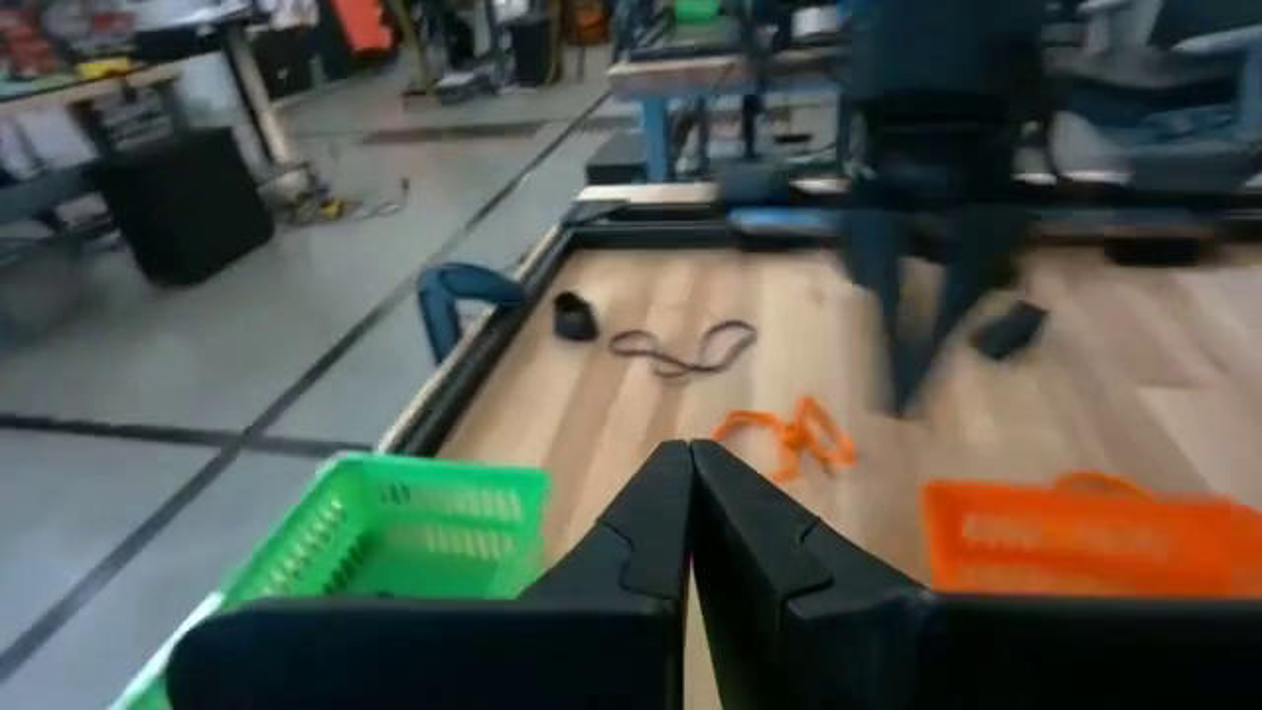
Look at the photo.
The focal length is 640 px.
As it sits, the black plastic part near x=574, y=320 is 0.017 meters tall.
